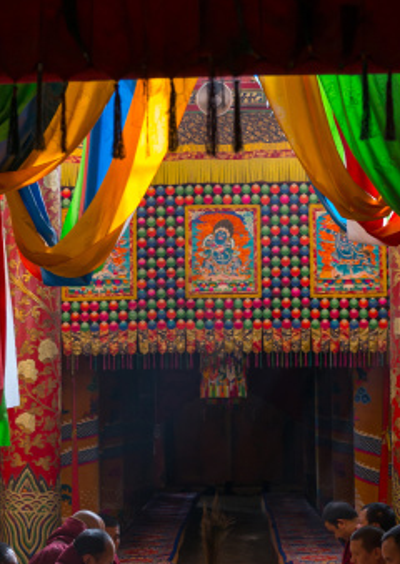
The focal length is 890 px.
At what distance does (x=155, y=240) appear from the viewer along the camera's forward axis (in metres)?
9.04

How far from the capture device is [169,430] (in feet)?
59.8

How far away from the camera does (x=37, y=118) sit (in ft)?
9.55

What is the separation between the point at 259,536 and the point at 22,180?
10565mm

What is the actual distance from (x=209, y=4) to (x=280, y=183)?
6.30 m

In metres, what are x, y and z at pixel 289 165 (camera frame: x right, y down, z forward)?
(0.90, -1.16, 9.03)

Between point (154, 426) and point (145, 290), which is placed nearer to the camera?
point (145, 290)

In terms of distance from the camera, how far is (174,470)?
59.6ft

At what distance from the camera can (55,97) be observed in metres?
3.23

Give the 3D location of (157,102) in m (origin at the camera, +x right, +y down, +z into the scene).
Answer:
(-0.20, -0.83, 4.20)

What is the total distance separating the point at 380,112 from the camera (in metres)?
3.58

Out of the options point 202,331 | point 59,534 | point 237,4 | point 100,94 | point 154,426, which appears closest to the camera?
point 237,4

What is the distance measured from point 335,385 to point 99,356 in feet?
16.0

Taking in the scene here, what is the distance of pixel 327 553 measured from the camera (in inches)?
404

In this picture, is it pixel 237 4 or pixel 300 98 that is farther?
pixel 300 98

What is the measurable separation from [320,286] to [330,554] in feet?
11.1

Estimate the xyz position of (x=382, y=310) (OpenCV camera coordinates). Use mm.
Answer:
(1813, 286, 8840)

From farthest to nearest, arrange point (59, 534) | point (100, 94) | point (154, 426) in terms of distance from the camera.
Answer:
1. point (154, 426)
2. point (59, 534)
3. point (100, 94)

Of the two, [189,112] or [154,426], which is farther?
[154,426]

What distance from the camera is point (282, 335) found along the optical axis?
880cm

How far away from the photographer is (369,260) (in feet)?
29.3

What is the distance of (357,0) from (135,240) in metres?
6.36

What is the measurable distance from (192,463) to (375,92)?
50.1 ft
